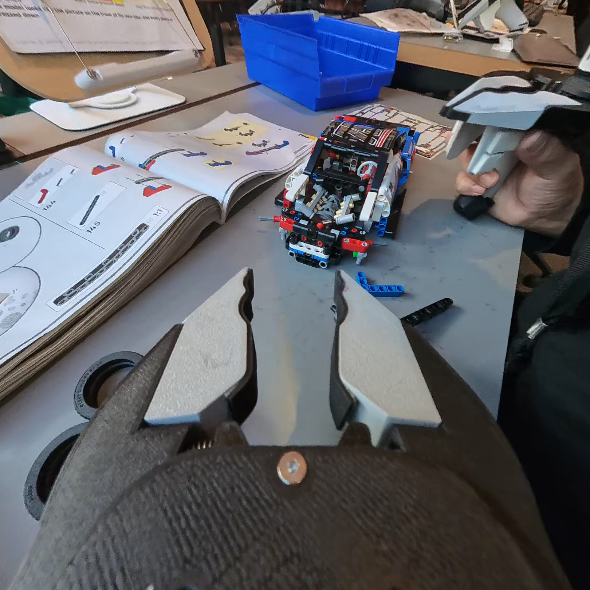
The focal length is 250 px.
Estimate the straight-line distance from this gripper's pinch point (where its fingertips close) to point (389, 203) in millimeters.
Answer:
146

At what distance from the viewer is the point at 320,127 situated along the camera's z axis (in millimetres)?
448

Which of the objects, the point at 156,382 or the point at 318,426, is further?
the point at 318,426

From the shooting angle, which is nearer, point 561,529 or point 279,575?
point 279,575

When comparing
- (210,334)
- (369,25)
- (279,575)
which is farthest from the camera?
(369,25)

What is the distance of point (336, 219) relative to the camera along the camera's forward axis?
23.0cm

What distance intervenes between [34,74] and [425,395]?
502mm

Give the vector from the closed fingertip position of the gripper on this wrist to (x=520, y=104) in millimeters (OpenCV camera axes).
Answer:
(160, -120, 23)

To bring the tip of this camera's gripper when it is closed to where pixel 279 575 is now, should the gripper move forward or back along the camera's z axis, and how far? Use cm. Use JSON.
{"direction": "back", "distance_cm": 11.4}

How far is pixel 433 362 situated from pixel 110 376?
0.195 m

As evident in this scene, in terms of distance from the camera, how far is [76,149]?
0.899ft

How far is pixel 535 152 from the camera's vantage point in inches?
8.43

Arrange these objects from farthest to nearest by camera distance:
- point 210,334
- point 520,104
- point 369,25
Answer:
point 369,25 > point 520,104 > point 210,334

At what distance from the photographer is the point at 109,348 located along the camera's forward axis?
0.181 m

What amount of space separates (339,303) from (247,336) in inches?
1.66

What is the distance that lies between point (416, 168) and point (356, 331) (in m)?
0.384

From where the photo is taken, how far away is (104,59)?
0.339 m

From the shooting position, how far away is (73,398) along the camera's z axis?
15.9 cm

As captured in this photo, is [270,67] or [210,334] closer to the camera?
[210,334]

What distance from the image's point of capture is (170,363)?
0.252 ft

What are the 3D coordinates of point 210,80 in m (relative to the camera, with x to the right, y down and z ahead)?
(-0.200, -0.512, 0.590)

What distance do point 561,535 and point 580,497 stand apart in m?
0.027

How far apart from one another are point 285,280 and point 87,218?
0.187 metres

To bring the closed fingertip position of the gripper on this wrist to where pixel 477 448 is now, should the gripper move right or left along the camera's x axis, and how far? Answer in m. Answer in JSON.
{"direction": "right", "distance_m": 0.042}

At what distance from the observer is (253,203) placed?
300 millimetres

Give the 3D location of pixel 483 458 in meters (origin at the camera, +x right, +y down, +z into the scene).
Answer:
(0.042, 0.036, 0.055)

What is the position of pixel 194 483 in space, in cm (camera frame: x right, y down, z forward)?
(-1.9, 3.6, 4.7)
